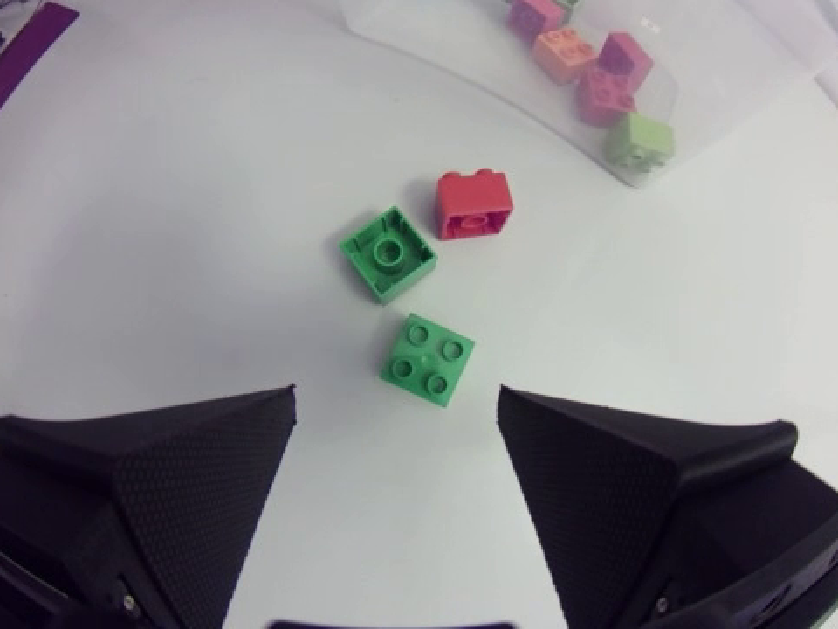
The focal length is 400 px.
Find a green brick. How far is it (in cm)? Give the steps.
Pixel: (388, 252)
Edge pixels: (360, 275), (418, 234)
Apparent span = sqrt((418 - 360)^2 + (275 - 234)^2) = 71 px
Physical span ≈ 3.4 cm
Depth = focal length * physical span / apparent span = 400 * 3.4 / 71 = 19.2 cm
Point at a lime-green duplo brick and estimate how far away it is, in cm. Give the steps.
Pixel: (430, 352)
Edge pixels: (395, 345), (459, 374)
Apparent span = sqrt((459 - 395)^2 + (374 - 345)^2) = 70 px
Physical span ≈ 3.0 cm
Depth = focal length * physical span / apparent span = 400 * 3.0 / 70 = 17.1 cm
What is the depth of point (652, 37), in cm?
10.8
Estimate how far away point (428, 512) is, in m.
0.171
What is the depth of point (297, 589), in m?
0.162
